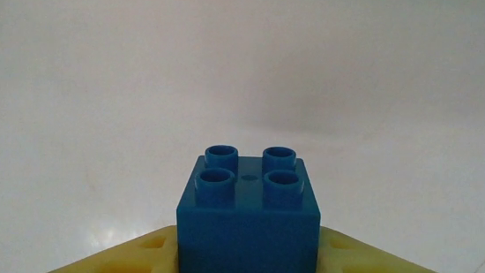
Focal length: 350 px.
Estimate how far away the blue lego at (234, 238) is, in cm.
7.8
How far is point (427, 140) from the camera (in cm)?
15.9
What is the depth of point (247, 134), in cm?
16.9
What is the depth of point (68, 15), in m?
0.17
